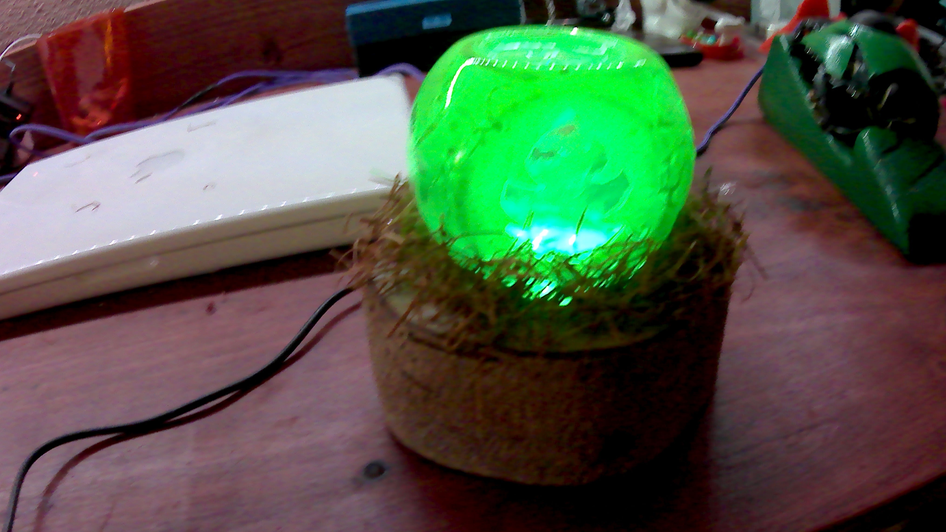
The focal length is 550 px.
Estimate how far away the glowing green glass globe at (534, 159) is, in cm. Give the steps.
Endpoints: (408, 143), (694, 145)
Actual size ≈ 8.1 cm
Size in the image = √((694 - 408)² + (145 - 143)²) = 286 px
Distance = focal length · actual size / size in the image = 550 · 8.1 / 286 = 15.6 cm
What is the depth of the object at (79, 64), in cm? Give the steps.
Endpoints: (79, 19), (114, 123)
Actual size ≈ 9.3 cm
Size in the image = √((114 - 79)² + (123 - 19)²) = 110 px
Distance = focal length · actual size / size in the image = 550 · 9.3 / 110 = 46.5 cm
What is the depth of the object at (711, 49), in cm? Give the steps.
Endpoints: (678, 39), (741, 42)
Actual size ≈ 5.2 cm
Size in the image = √((741 - 678)² + (42 - 39)²) = 63 px
Distance = focal length · actual size / size in the image = 550 · 5.2 / 63 = 45.4 cm
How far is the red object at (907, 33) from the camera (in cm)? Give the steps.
Endpoints: (895, 26), (919, 49)
Actual size ≈ 2.2 cm
Size in the image = √((919 - 895)² + (49 - 26)²) = 33 px
Distance = focal length · actual size / size in the image = 550 · 2.2 / 33 = 36.7 cm
